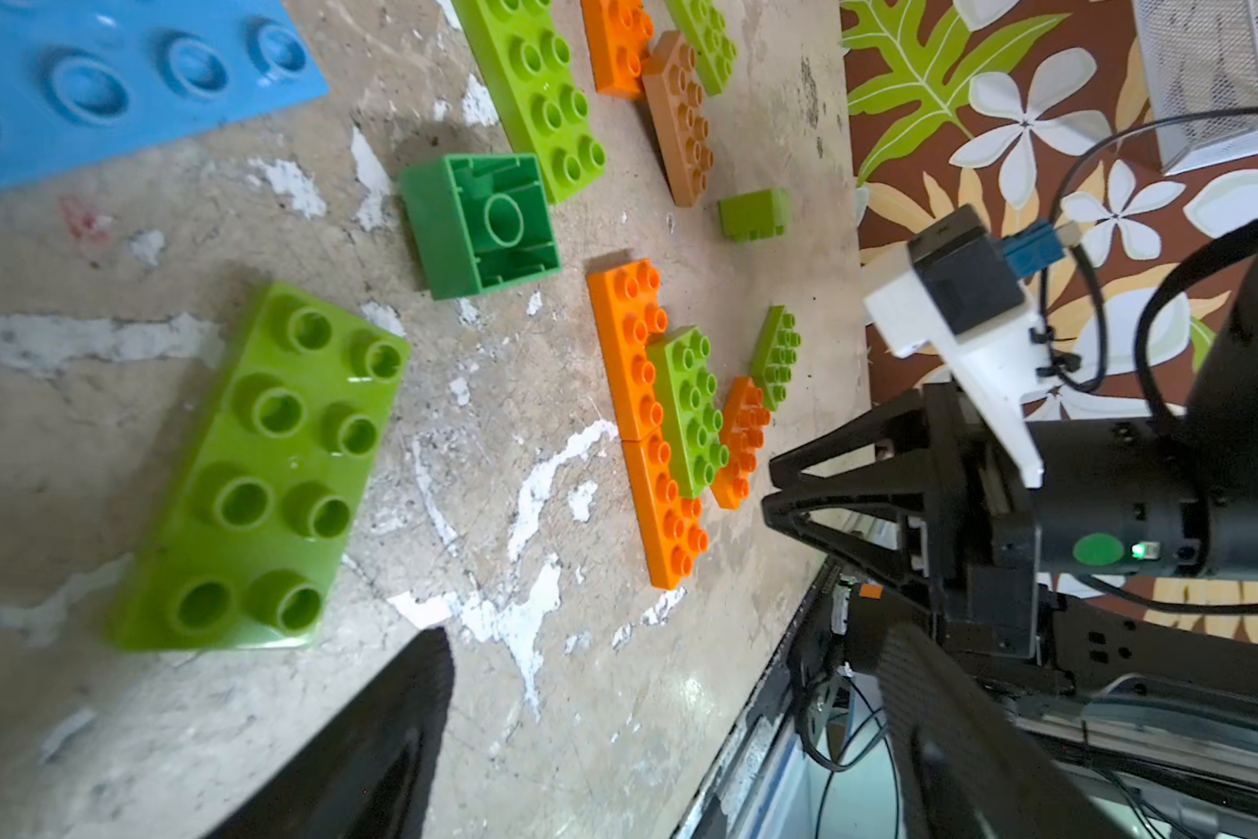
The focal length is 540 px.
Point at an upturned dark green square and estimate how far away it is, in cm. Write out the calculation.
Position in the image: (480, 225)
Edges: (413, 237), (547, 205)
Apparent span = √((547 - 413)² + (237 - 205)²) = 138 px
Real span ≈ 3.7 cm
Depth = focal length · real span / apparent span = 540 · 3.7 / 138 = 14.5 cm
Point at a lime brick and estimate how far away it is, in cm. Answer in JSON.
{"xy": [260, 464], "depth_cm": 10.4}
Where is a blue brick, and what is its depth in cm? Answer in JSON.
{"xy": [76, 45], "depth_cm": 8.5}
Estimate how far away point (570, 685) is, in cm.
18.8
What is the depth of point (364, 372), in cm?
11.7
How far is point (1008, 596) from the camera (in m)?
0.191
